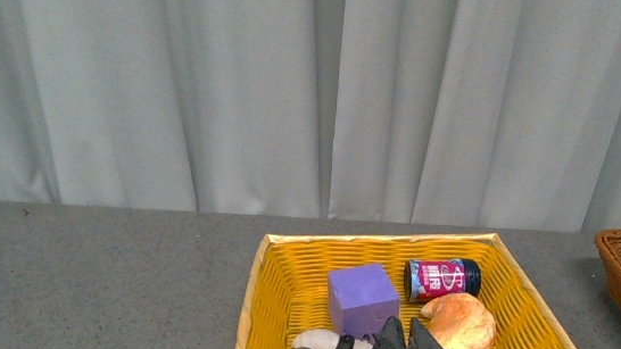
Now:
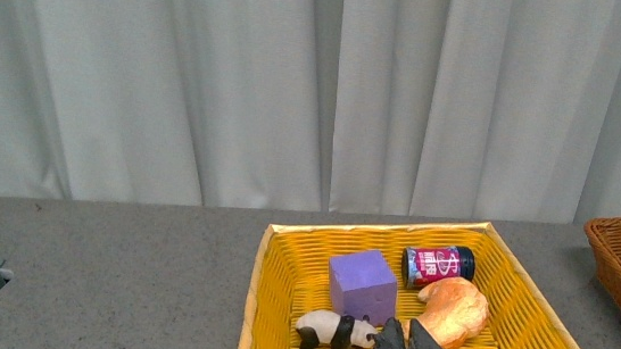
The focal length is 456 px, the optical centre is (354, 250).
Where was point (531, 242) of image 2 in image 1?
[538, 252]
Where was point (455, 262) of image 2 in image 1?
[460, 275]
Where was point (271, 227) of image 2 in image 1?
[267, 238]
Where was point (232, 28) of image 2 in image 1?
[228, 28]
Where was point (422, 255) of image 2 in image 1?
[426, 268]
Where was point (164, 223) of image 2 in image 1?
[156, 230]
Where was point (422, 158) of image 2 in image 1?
[426, 164]
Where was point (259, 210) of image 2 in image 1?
[256, 217]
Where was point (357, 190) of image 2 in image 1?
[358, 196]
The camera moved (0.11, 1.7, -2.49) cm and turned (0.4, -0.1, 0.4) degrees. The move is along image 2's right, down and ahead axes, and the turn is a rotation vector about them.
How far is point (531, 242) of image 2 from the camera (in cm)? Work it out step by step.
Same point in image 1: (538, 252)
Lens distortion: small
Corrected for the turn = (538, 252) rotated by (-0.4, 0.1, -0.4) degrees = (539, 254)
Shift in y = 254 - 242 = 12 px
Pixels from centre = 254 - 250 = 4 px
Depth = (focal length × move down - pixels from centre × move ahead) / shift = (456 × 1.7 - 4 × (-2.49)) / 12 = (775.2 - (-9.96)) / 12 = 785.16 / 12 = 65.4 cm
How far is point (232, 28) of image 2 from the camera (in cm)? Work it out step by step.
Same point in image 1: (228, 28)
Lens distortion: small
Corrected for the turn = (228, 28) rotated by (-0.4, 0.1, -0.4) degrees = (228, 33)
Shift in y = 33 - 28 = 5 px, too small to triangulate
Estimated depth ≈ 56.6 cm
